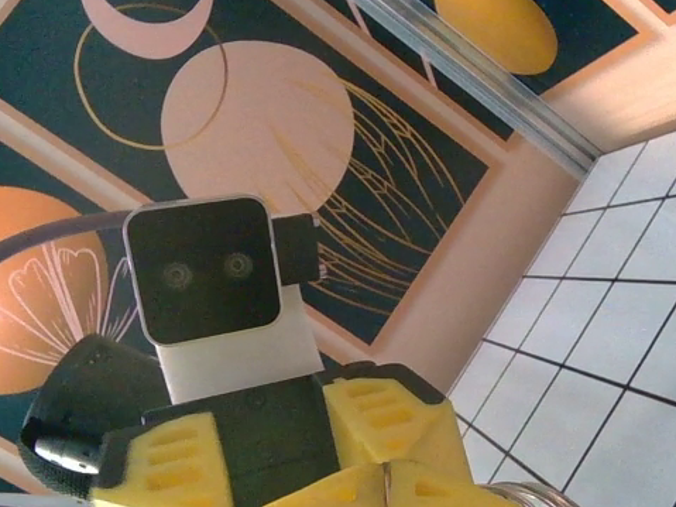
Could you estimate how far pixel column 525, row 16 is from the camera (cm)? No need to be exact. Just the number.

64

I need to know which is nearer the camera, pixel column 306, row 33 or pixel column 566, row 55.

pixel column 566, row 55

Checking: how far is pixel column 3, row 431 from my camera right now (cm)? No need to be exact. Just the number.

71

